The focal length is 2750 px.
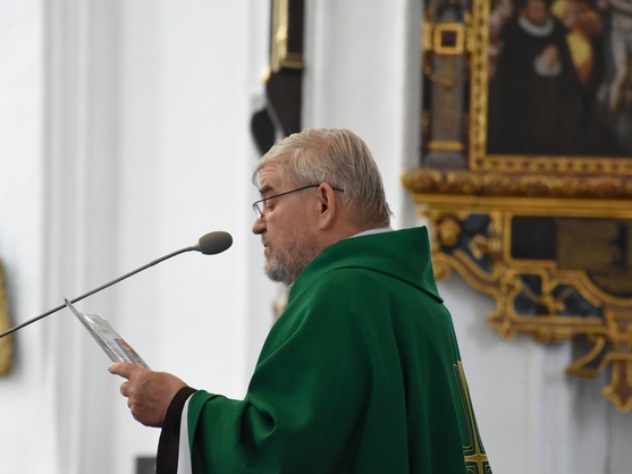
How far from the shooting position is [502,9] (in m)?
13.2

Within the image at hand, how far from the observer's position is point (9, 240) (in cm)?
1945

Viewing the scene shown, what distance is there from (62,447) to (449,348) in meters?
12.0

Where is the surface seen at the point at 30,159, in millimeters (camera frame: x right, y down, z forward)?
(-2004, -545, 19297)

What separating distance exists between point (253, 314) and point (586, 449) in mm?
4842

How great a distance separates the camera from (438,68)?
43.2 feet

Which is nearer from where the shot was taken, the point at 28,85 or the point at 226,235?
the point at 226,235

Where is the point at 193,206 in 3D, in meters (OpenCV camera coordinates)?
(-0.85, -0.21, 19.03)

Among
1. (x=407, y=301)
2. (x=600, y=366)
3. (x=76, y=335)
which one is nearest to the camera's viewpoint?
(x=407, y=301)

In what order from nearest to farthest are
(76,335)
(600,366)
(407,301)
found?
(407,301) < (600,366) < (76,335)

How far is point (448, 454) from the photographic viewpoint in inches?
271

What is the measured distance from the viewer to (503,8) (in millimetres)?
13238

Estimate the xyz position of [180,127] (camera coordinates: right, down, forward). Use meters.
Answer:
(-0.95, -0.77, 19.33)

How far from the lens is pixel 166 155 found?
19.4m

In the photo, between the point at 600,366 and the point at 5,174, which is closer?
the point at 600,366

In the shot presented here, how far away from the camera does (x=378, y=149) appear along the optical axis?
44.0 ft

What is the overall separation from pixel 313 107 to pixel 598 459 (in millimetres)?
2532

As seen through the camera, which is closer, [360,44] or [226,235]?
[226,235]

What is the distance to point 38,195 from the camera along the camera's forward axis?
19.2 meters

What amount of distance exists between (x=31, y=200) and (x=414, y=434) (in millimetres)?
12811

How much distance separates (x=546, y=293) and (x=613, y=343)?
1.28 ft

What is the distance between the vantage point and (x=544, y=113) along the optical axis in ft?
43.0

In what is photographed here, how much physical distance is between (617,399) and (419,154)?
151 centimetres
